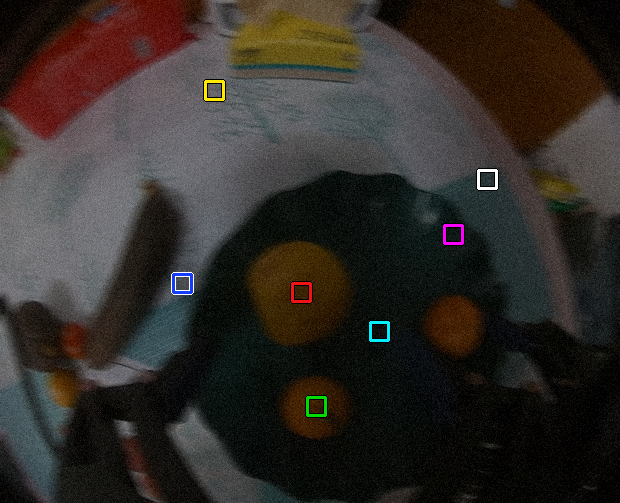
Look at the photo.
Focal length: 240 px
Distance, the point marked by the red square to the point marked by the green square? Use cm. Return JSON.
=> {"value_cm": 6.2}
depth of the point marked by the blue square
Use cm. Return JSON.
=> {"value_cm": 14.7}
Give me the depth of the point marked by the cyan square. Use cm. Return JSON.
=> {"value_cm": 15.1}
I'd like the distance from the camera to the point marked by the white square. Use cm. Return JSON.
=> {"value_cm": 20.9}
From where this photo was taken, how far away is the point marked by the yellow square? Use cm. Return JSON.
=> {"value_cm": 18.8}
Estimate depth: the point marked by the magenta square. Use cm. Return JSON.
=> {"value_cm": 16.0}
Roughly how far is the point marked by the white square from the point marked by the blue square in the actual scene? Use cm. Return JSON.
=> {"value_cm": 32.3}
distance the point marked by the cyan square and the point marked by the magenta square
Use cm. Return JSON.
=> {"value_cm": 9.5}
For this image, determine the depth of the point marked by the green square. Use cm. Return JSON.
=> {"value_cm": 10.6}
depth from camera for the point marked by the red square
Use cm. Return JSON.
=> {"value_cm": 10.2}
